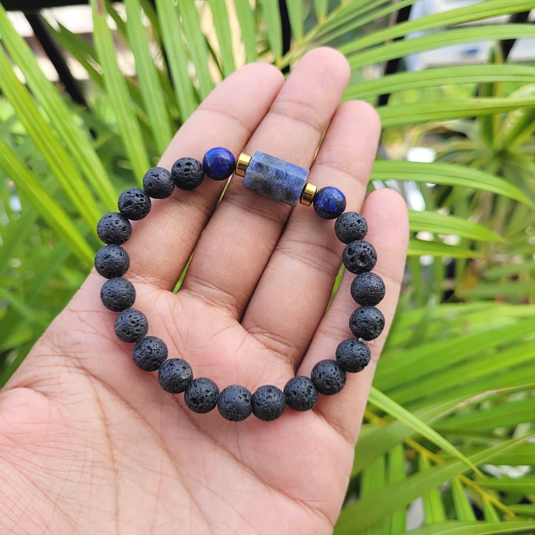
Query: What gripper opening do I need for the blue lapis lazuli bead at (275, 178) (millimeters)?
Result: Close to 10 mm.
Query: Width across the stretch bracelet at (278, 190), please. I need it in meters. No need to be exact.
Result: Just about 0.07 m.
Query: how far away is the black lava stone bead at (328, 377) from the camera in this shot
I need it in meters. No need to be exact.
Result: Estimated at 0.15 m.
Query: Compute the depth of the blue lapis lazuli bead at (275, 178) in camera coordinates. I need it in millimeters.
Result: Somewhere near 164 mm.
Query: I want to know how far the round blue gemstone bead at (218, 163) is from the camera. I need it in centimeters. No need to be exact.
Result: Looks like 17 cm.
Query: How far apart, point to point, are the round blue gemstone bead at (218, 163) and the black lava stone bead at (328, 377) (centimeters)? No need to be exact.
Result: About 6 cm.
